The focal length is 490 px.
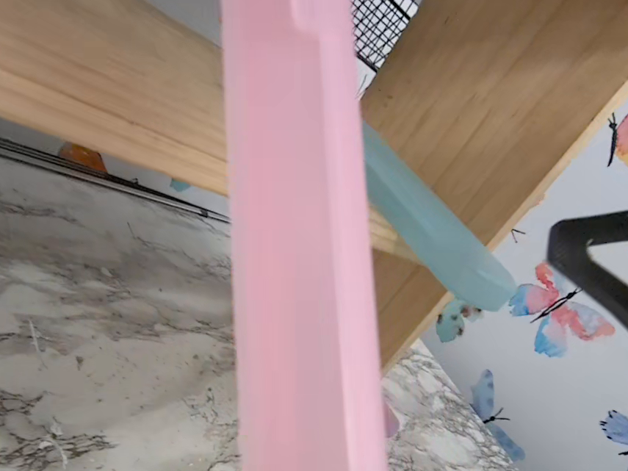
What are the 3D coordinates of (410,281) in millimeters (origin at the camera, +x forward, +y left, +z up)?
(388, -77, -36)

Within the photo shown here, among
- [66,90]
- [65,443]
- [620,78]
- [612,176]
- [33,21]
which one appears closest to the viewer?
[66,90]

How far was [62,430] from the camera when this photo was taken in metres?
0.32

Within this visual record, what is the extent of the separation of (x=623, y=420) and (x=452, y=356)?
0.855 feet

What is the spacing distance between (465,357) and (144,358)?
0.55 metres

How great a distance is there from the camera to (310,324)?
69mm

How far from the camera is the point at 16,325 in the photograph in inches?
14.29

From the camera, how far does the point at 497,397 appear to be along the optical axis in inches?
29.19

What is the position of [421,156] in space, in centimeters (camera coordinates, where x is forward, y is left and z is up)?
(43.8, -9.3, 5.9)

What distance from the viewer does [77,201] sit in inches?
21.10

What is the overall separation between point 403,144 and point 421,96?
0.131ft

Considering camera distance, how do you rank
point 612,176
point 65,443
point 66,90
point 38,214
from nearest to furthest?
1. point 66,90
2. point 65,443
3. point 38,214
4. point 612,176

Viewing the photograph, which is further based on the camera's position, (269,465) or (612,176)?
(612,176)

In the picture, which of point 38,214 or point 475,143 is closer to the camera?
point 475,143

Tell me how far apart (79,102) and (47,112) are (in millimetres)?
12

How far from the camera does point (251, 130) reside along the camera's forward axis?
7.6 cm

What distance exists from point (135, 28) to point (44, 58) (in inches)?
4.55

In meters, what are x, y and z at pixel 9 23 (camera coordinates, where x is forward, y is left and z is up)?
(0.198, 0.111, 0.070)

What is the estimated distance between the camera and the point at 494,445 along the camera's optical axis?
674 millimetres

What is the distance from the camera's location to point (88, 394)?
350 millimetres

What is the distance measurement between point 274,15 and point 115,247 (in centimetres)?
47.6

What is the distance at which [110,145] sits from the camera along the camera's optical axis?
0.19 meters

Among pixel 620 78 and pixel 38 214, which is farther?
pixel 38 214
